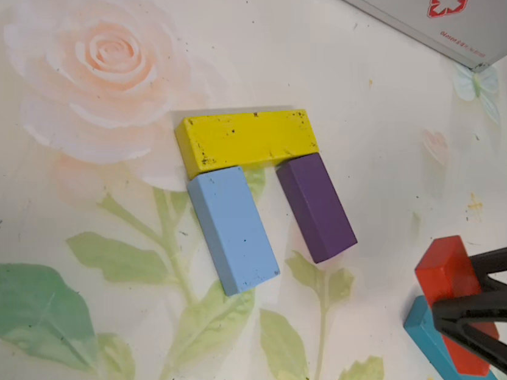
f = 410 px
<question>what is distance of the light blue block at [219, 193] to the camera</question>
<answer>It's about 0.217 m away.</answer>
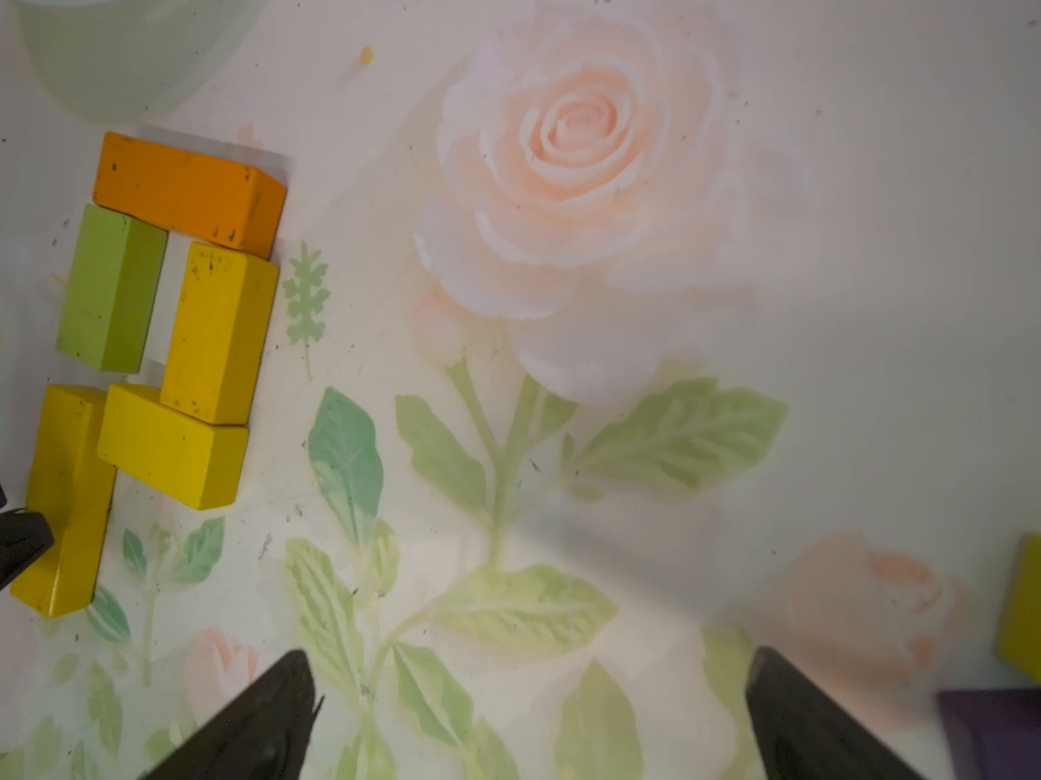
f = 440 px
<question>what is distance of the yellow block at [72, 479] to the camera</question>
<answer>It's about 0.189 m away.</answer>
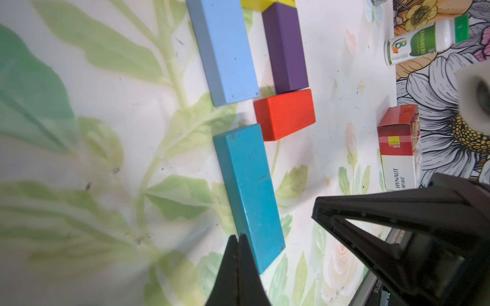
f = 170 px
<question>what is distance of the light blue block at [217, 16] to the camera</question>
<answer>It's about 0.096 m away.</answer>
